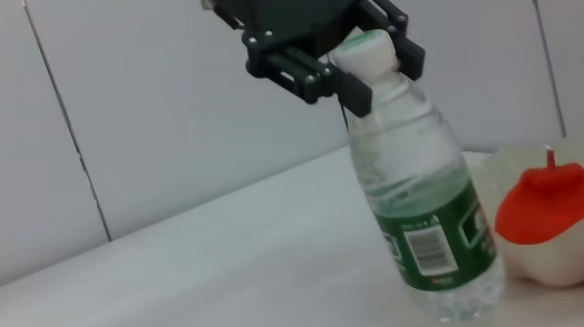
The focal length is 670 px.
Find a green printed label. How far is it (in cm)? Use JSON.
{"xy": [441, 248], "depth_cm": 38.4}
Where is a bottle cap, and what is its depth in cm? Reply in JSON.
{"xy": [368, 55], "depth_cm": 36.8}
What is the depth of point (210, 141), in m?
0.982
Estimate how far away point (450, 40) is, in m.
0.823
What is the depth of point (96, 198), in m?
0.916
